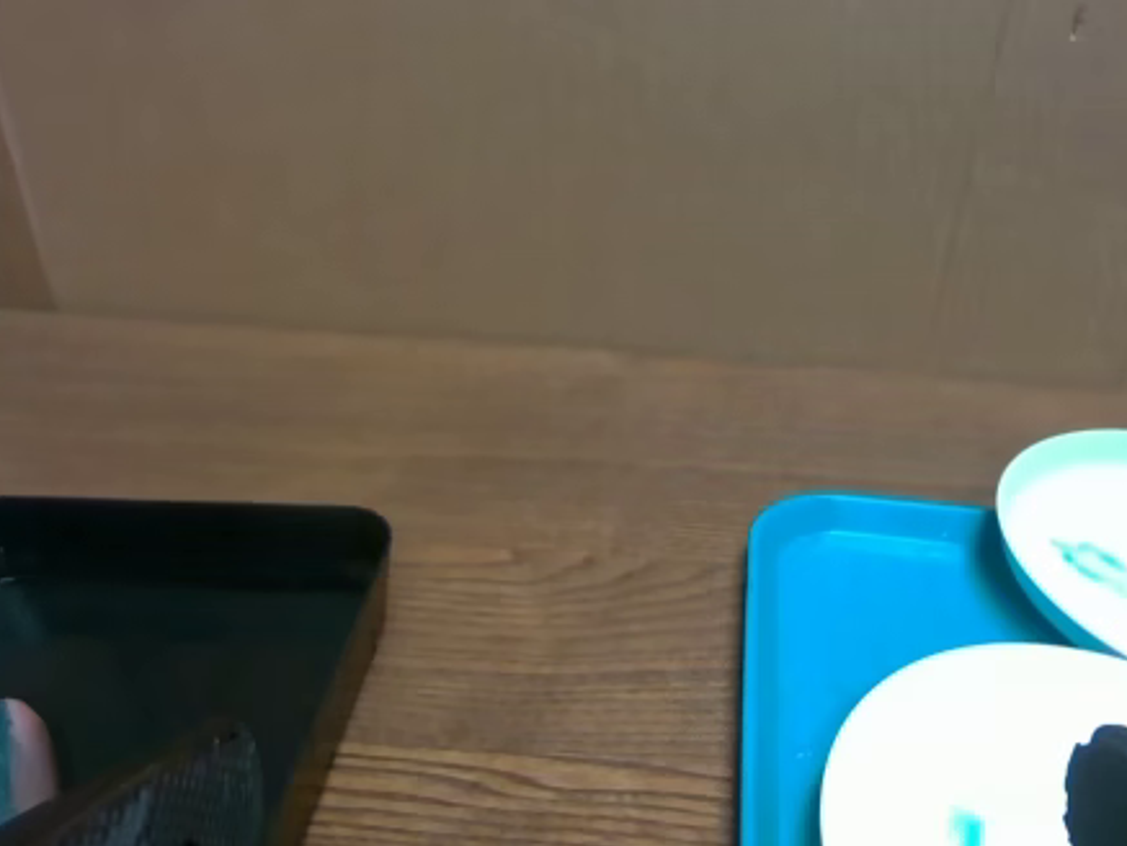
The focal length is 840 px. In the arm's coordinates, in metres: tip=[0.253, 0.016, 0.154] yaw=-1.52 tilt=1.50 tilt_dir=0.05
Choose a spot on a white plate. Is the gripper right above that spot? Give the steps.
White plate: pixel (965, 731)
Going straight down, the gripper lands: below the image
Gap right in the image ≈ 0.122 m
Gap up in the image ≈ 0.156 m
Image right, in the arm's axes = (cos(yaw), sin(yaw)) = (cos(-1.52), sin(-1.52)) = (0.051, -0.999)
Image up, in the arm's axes = (-sin(yaw), cos(yaw)) = (0.999, 0.051)
Move = gap right × image right + gap up × image up = 0.122 × (0.051, -0.999) + 0.156 × (0.999, 0.051) = (0.162, -0.114) m
Goal = tip + move = (0.253, 0.016) + (0.162, -0.114) = (0.415, -0.098) m
Distance to move = √(0.162² + (-0.114)²) = 0.198 m
Lined up (within 0.02 m)? 0.198 ≥ 0.02, so no
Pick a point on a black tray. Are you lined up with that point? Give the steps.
Black tray: pixel (163, 617)
Going straight down, the gripper lands: below the image
Gap right in the image ≈ -0.199 m
Gap up in the image ≈ 0.200 m
Image right, in the arm's axes = (cos(yaw), sin(yaw)) = (cos(-1.52), sin(-1.52)) = (0.051, -0.999)
Image up, in the arm's axes = (-sin(yaw), cos(yaw)) = (0.999, 0.051)
Move = gap right × image right + gap up × image up = -0.199 × (0.051, -0.999) + 0.200 × (0.999, 0.051) = (0.190, 0.209) m
Goal = tip + move = (0.253, 0.016) + (0.190, 0.209) = (0.443, 0.225) m
Distance to move = √(0.190² + 0.209²) = 0.282 m
Lined up (within 0.02 m)? 0.282 ≥ 0.02, so no
